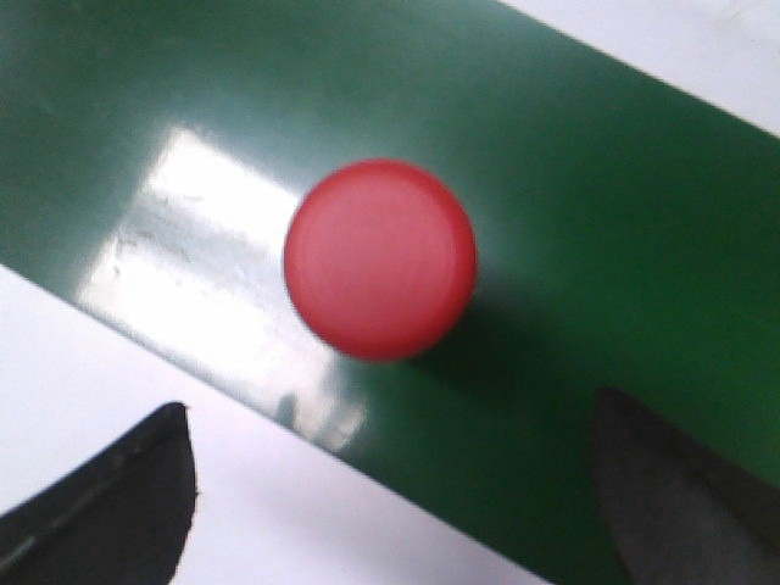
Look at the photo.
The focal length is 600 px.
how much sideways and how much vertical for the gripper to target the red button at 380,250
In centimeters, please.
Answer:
left 0.4cm, then up 4.1cm
